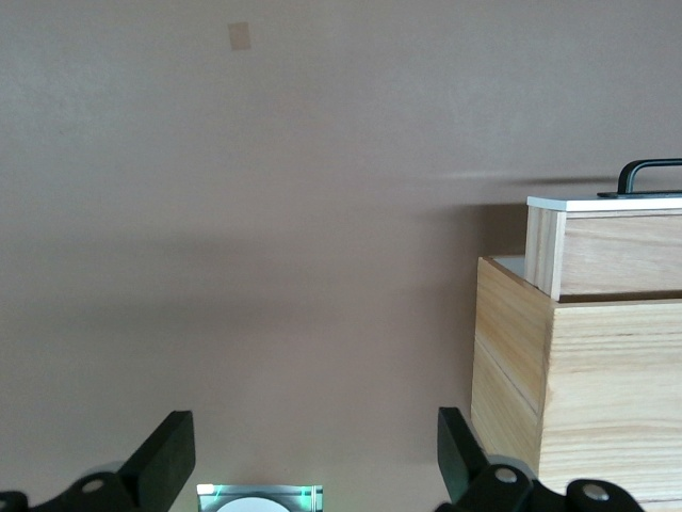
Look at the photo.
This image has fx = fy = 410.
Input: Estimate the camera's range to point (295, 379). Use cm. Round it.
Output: 60
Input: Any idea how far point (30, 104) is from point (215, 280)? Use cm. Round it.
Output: 31
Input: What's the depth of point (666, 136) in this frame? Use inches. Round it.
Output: 21
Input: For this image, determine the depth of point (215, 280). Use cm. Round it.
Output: 56
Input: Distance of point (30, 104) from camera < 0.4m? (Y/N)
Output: N
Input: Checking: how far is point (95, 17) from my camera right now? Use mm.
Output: 483
